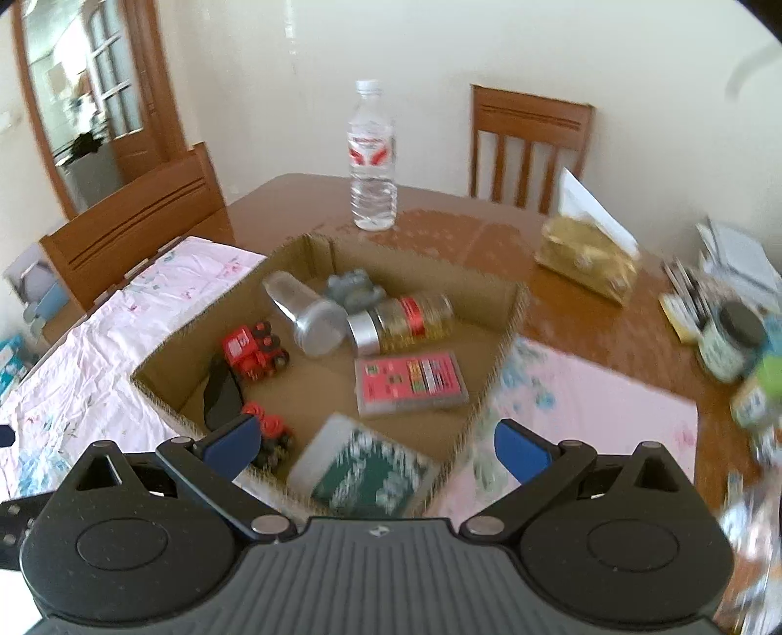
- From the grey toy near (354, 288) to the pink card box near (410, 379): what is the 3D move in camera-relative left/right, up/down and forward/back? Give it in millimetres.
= right by 49; down by 80; back by 55
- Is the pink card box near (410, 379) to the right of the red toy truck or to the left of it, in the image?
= right
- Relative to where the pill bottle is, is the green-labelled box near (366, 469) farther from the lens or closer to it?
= closer
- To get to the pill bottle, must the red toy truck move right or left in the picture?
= right
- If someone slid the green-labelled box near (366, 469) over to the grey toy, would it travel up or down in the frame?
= up
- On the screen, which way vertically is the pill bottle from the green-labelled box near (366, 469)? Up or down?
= up
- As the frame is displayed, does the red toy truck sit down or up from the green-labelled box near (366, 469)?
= up
